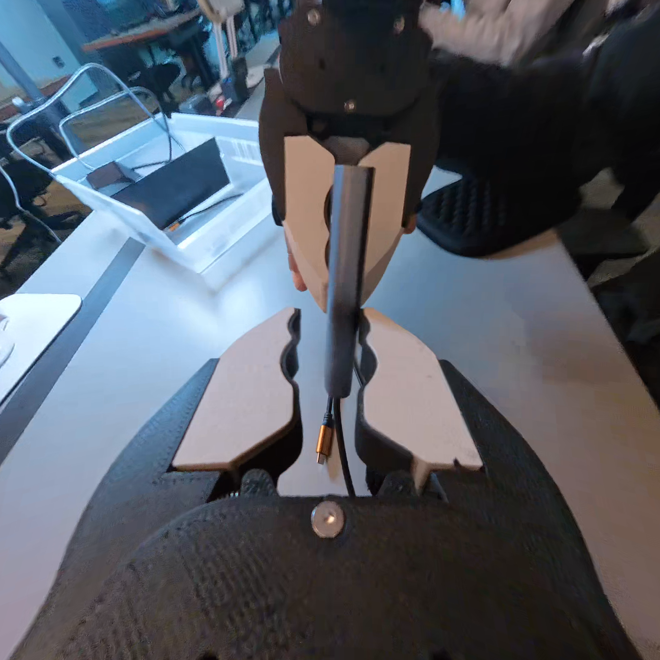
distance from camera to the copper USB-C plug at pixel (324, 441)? 21.8 centimeters
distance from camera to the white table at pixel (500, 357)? 24.2 centimeters
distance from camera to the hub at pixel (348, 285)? 11.9 centimeters
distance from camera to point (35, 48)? 369.3 centimeters
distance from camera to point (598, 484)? 18.2 centimeters
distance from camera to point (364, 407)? 7.6 centimeters
